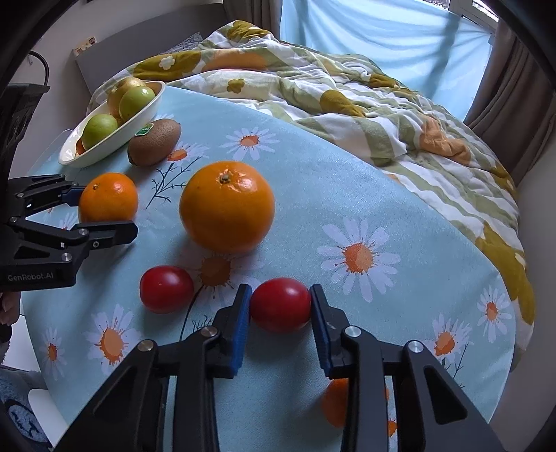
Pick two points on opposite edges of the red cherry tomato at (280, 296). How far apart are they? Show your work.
Physical size ≈ 2.9 cm
Edge pixels: (280, 277), (280, 332)
Size in the image = 332 − 277 = 55 px
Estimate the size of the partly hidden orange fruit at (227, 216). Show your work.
Physical size ≈ 5.3 cm
Edge pixels: (227, 161), (227, 253)
Size in the image = 253 − 161 = 92 px
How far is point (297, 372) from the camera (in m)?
0.11
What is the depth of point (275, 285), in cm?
10.6
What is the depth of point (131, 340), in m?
0.11
